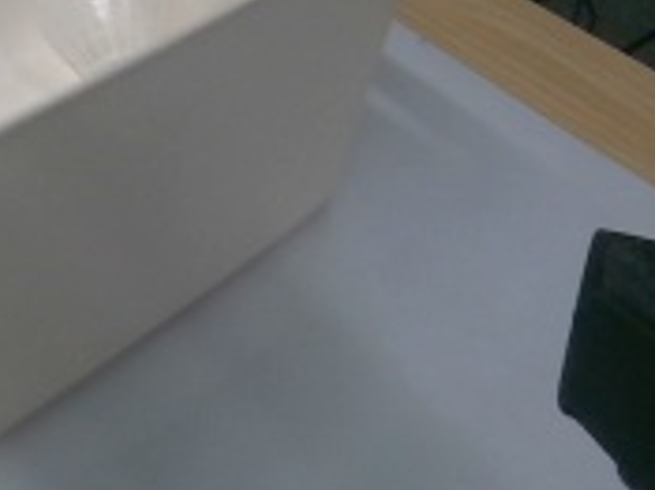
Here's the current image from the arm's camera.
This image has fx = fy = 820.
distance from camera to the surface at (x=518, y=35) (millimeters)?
Roughly 471 millimeters.
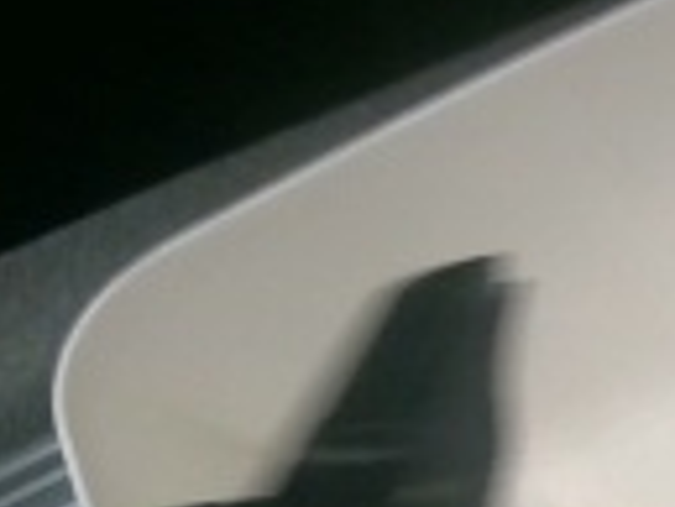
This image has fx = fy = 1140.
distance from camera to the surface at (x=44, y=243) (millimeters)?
Roughly 1581 millimeters.
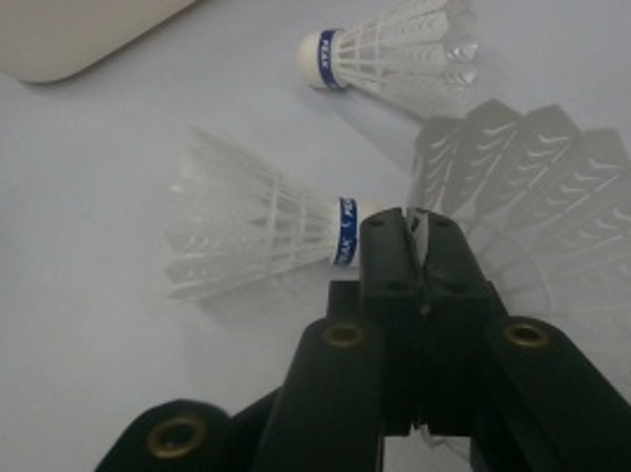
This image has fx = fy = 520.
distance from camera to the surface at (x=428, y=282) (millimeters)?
Roughly 83 millimeters.
